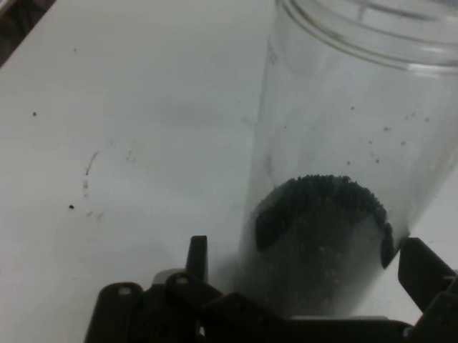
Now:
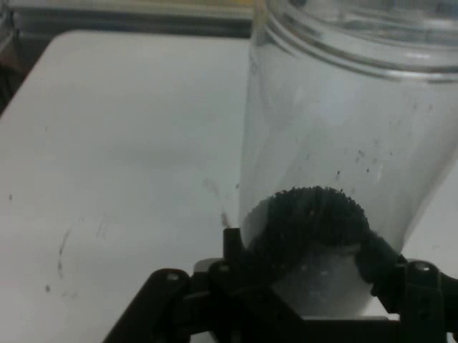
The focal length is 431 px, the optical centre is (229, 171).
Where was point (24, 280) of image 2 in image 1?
[47, 196]
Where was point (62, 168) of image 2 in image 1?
[91, 91]
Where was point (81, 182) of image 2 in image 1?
[110, 106]
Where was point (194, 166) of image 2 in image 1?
[232, 101]
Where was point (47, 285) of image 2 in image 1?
[71, 204]
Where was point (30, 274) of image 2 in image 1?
[53, 191]
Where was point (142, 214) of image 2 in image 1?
[174, 143]
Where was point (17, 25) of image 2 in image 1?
out of view
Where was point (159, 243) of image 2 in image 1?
[193, 174]
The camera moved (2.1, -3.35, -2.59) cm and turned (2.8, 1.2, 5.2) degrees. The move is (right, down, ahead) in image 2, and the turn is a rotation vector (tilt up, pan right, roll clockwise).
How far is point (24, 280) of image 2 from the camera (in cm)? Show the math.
In image 1: (47, 196)
Lens distortion: small
Corrected for the turn = (47, 196) rotated by (-2.8, -1.2, -5.2) degrees = (39, 235)
Parallax in y = 235 - 280 = -45 px
Pixels from centre = 235 - 171 = 64 px
Depth = (focal length × move down - pixels from centre × move ahead) / parallax = (431 × (-3.35) - 64 × (-2.59)) / (-45) = (-1443.85 - (-165.76)) / (-45) = -1278.09 / (-45) = 28.4 cm
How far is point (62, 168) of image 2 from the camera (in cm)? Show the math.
In image 1: (91, 91)
Lens distortion: small
Corrected for the turn = (91, 91) rotated by (-2.8, -1.2, -5.2) degrees = (76, 125)
Parallax in y = 125 - 168 = -43 px
Pixels from centre = 125 - 171 = -46 px
Depth = (focal length × move down - pixels from centre × move ahead) / parallax = (431 × (-3.35) - (-46) × (-2.59)) / (-43) = (-1443.85 - 119.14) / (-43) = -1562.99 / (-43) = 36.3 cm
